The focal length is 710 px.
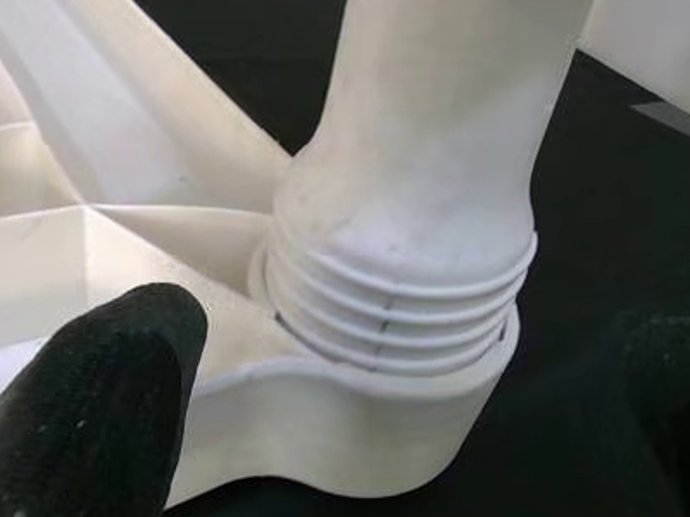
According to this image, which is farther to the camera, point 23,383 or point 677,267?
point 677,267

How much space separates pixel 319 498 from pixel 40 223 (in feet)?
0.287

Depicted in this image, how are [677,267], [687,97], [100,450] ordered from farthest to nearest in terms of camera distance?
[687,97] > [677,267] > [100,450]

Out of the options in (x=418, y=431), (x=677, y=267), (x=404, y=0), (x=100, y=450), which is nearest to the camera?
(x=100, y=450)

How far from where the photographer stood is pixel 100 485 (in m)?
0.067

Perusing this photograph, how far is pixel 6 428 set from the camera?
0.066 meters

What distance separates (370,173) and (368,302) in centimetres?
2.4

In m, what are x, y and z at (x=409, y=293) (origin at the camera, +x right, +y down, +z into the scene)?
(0.012, 0.006, 0.131)

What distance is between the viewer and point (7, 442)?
6.4 centimetres

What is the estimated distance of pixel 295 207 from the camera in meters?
0.142

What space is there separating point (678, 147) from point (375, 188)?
1.079 ft

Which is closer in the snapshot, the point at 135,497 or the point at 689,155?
the point at 135,497

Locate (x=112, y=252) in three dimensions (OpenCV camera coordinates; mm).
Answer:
(-48, -1, 149)

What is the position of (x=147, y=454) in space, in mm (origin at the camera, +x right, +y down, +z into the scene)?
(-21, 21, 77)

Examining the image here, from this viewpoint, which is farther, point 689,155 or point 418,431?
point 689,155

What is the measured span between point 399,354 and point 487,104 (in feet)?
0.170

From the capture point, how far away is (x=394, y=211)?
5.11 inches

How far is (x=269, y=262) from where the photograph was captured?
15.0cm

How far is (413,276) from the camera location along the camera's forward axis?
13.0cm

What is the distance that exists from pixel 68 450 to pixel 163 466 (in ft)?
0.065

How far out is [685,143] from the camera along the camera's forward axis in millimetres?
400

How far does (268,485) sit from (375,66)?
3.94 inches

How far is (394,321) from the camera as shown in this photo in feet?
0.441
